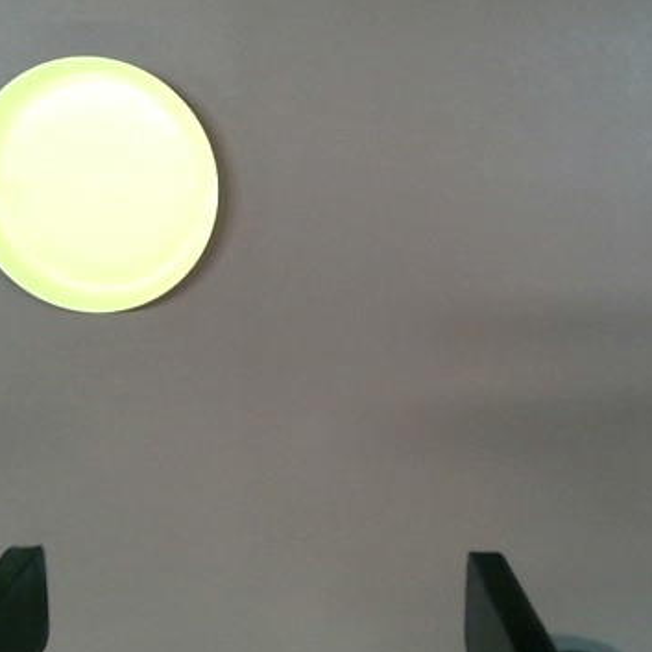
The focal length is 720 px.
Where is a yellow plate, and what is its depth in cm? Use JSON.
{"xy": [91, 167], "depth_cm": 52.6}
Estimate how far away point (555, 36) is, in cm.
51.8
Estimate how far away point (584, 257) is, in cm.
54.5
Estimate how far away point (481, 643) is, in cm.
13.7
